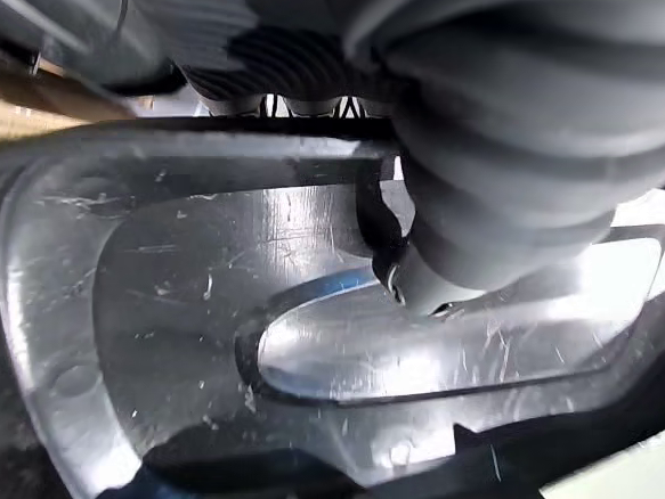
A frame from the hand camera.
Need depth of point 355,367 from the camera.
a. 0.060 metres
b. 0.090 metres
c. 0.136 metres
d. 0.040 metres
c. 0.136 metres
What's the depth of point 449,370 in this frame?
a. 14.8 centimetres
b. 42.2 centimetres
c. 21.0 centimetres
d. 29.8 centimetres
a. 14.8 centimetres
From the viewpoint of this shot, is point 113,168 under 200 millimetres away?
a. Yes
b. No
a. Yes
